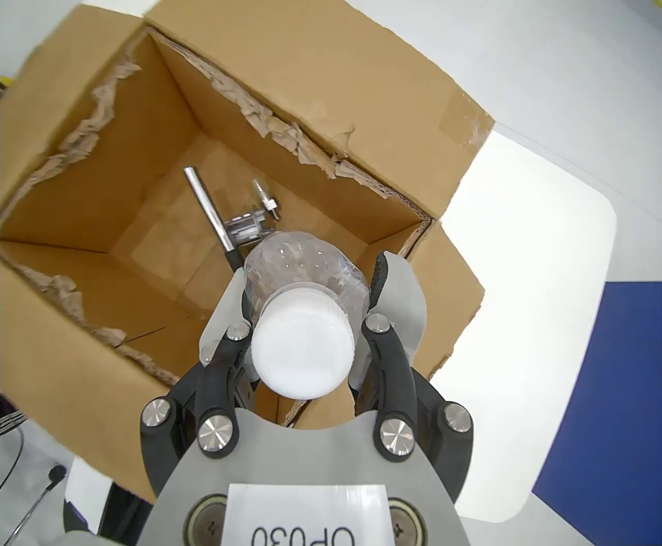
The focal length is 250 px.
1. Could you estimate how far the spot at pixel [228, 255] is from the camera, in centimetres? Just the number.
29.0
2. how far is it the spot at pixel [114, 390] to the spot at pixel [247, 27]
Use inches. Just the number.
12.4
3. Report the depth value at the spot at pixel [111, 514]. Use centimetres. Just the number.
56.0
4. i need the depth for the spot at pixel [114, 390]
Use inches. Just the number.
7.2
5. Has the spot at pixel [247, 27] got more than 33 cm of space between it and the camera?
no
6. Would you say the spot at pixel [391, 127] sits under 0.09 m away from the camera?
no
